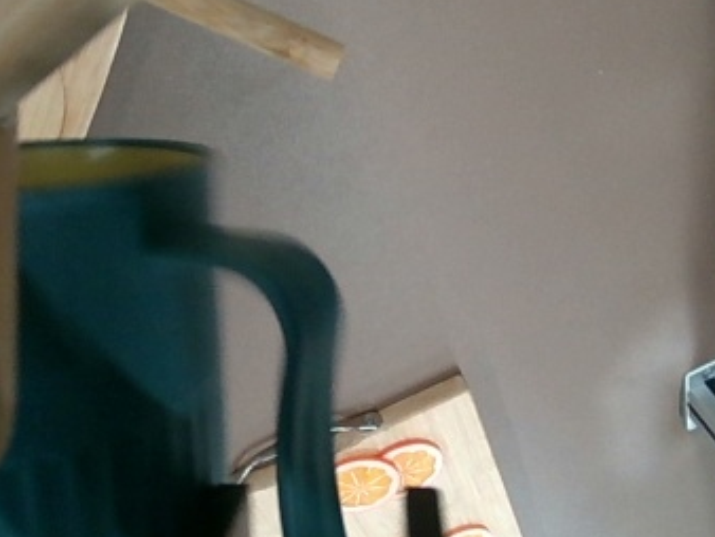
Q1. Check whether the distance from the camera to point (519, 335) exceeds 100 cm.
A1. No

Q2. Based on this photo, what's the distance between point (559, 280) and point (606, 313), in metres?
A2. From point (559, 280) to point (606, 313) it is 0.060 m.

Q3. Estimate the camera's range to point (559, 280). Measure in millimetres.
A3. From the viewpoint of this photo, point (559, 280) is 525 mm away.

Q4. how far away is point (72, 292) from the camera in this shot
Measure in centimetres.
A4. From the lens, point (72, 292) is about 12.8 cm away.

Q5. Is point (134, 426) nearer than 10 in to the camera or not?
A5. Yes

